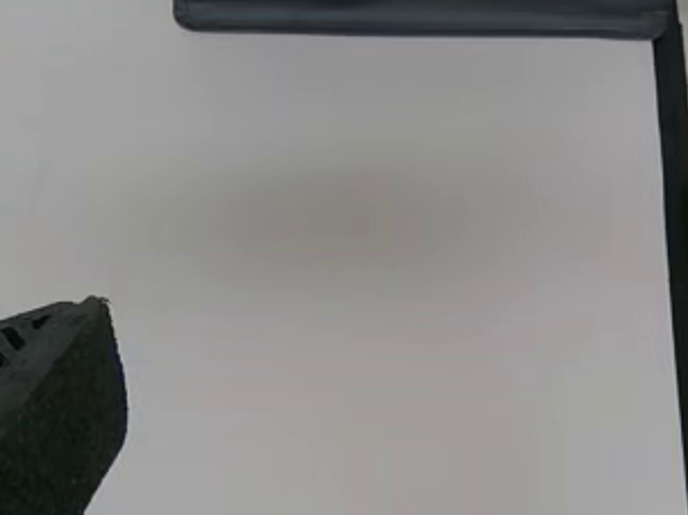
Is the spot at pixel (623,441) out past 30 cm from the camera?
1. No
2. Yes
2
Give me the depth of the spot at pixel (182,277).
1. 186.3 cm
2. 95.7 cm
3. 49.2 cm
3
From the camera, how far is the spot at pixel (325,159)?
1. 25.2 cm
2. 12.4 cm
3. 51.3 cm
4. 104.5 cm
3
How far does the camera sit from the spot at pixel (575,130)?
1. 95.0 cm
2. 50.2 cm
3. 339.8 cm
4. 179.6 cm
2
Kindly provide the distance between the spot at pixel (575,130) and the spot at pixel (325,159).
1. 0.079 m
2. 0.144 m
2
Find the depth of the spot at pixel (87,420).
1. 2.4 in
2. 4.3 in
2
